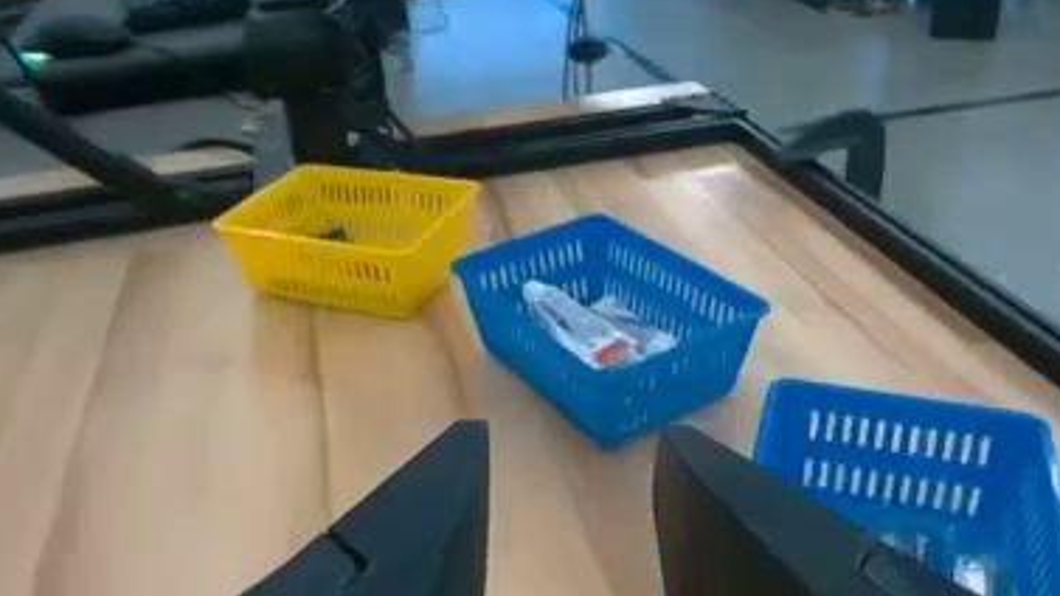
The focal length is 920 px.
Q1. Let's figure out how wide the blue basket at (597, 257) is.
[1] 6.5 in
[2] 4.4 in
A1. [1]

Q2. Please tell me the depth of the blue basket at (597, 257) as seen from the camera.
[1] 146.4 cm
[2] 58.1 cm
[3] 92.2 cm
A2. [2]

